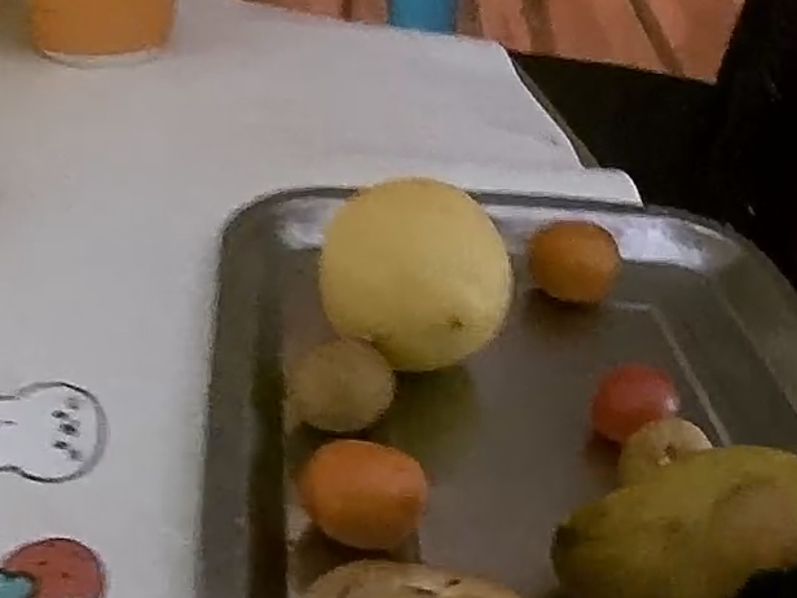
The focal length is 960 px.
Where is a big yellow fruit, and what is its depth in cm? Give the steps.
Position in the image: (415, 273)
Endpoints: (319, 288), (510, 261)
Size in the image = sqrt((510 - 319)**2 + (288 - 261)**2) = 193 px
True size ~ 5.5 cm
Distance = focal length * true size / size in the image = 960 * 5.5 / 193 = 27.4 cm
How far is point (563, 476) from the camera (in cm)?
26.4
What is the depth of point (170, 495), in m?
0.235
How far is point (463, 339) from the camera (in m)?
0.269
